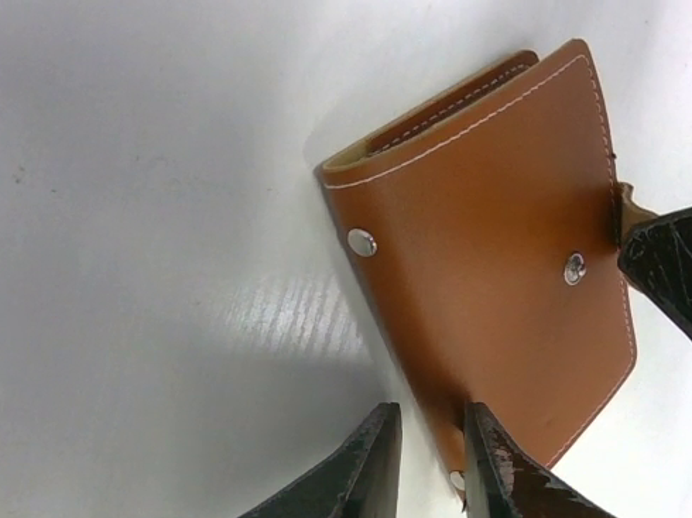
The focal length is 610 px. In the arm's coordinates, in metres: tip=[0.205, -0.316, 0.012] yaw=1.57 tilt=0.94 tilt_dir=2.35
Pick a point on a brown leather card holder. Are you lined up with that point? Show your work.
Brown leather card holder: pixel (472, 196)
Going straight down, the gripper lands at: (426, 416)
Gap right in the image ~ 0.008 m
Gap up in the image ~ 0.052 m
Image right, in the arm's axes = (cos(yaw), sin(yaw)) = (cos(1.57), sin(1.57)) = (0.001, 1.000)
Image up, in the arm's axes = (-sin(yaw), cos(yaw)) = (-1.000, 0.001)
Move = gap right * image right + gap up * image up = 0.008 * (0.001, 1.000) + 0.052 * (-1.000, 0.001) = (-0.052, 0.008) m
Target = tip + move = (0.205, -0.316) + (-0.052, 0.008) = (0.153, -0.308) m
Length of the move = sqrt((-0.052)**2 + 0.008**2) = 0.053 m
Lined up (within 0.02 m)? 0.053 >= 0.02, so no
